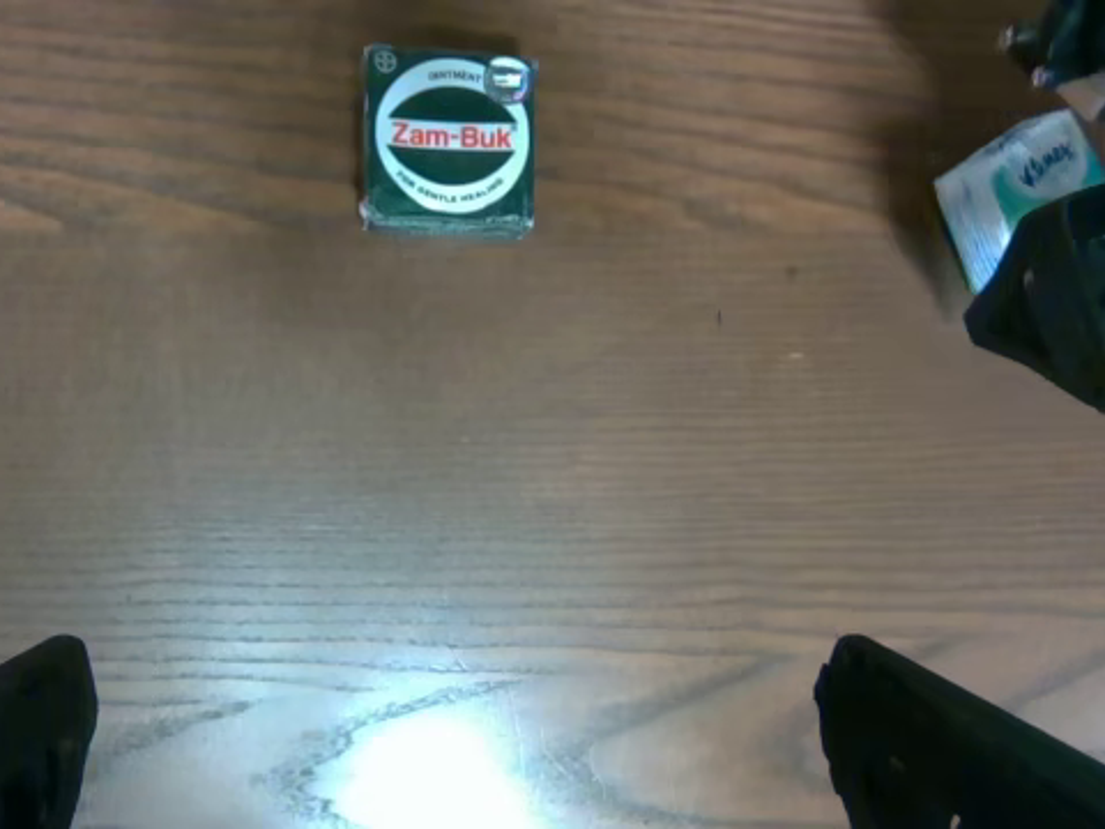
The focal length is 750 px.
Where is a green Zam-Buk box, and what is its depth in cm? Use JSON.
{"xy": [450, 100], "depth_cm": 26.9}
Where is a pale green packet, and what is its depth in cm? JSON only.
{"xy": [1037, 162], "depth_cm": 28.6}
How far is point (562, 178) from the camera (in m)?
0.300
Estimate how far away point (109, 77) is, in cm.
27.8
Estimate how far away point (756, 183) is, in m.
0.310
